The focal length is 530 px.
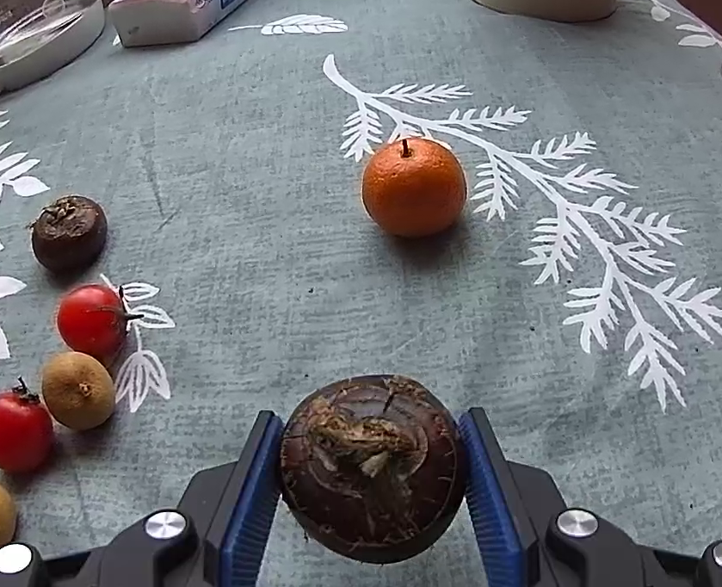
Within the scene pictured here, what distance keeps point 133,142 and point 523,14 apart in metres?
0.29

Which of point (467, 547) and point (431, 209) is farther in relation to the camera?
point (431, 209)

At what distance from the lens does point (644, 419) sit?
0.470 feet

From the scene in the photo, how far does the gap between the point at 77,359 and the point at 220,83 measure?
8.35 inches

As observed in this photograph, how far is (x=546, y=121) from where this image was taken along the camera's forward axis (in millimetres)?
246

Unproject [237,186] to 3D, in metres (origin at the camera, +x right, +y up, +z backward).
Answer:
(-0.059, 0.051, -0.243)

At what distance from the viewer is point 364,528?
9.7cm

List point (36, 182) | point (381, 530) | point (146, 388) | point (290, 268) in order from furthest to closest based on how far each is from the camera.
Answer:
point (36, 182) > point (290, 268) > point (146, 388) > point (381, 530)

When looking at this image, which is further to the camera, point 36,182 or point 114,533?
point 36,182

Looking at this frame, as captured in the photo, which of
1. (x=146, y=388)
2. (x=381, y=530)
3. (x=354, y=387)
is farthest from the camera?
(x=146, y=388)

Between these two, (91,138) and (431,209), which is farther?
(91,138)

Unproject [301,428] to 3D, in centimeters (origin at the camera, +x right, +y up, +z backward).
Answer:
(-1.3, -2.9, -11.0)

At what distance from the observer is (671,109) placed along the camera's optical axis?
0.24 meters

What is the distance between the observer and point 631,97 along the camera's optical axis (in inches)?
9.98

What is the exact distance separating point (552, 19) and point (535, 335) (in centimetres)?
28.6

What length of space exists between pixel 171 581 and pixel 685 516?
0.13 meters

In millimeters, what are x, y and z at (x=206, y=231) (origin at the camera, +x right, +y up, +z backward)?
(-68, 27, -226)

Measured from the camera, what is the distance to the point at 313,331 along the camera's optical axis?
184 millimetres

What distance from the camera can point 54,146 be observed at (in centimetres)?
30.2

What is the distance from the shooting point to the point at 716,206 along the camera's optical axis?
0.20m

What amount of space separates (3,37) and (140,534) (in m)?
0.55

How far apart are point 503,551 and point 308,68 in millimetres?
296

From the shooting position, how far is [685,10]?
0.34 meters
